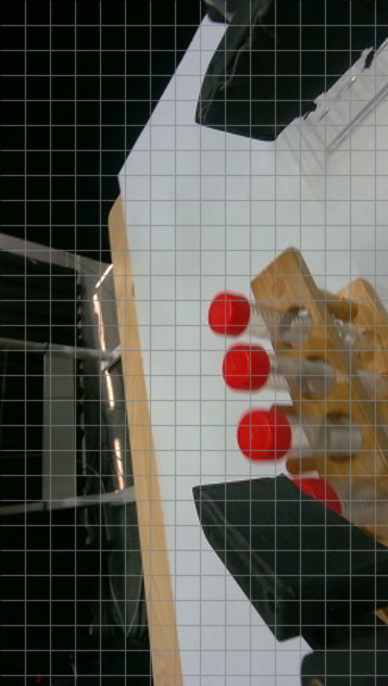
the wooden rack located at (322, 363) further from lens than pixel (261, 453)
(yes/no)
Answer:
yes
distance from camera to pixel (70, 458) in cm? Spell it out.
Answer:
one hundred sixty-five centimetres
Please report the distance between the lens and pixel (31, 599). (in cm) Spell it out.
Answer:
one hundred forty-one centimetres
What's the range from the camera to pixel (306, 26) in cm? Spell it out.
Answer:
six centimetres
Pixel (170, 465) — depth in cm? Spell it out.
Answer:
forty centimetres
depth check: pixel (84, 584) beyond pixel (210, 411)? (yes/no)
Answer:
yes
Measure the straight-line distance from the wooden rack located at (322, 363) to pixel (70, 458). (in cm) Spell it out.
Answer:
one hundred seventy centimetres
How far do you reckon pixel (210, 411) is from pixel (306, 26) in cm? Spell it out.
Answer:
thirty-three centimetres
